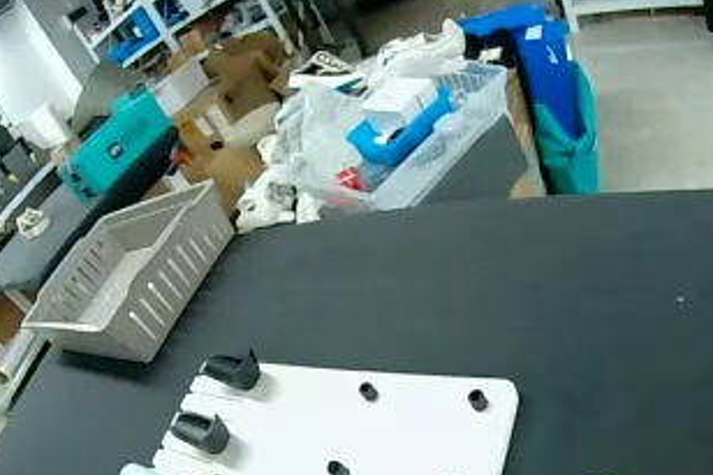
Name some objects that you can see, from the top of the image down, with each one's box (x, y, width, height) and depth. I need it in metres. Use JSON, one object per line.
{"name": "clear plastic bin", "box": [296, 63, 211, 148], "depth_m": 0.715}
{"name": "cardboard box", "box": [181, 146, 83, 69], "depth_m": 1.972}
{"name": "gray plastic basket", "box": [23, 183, 211, 178], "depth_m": 0.676}

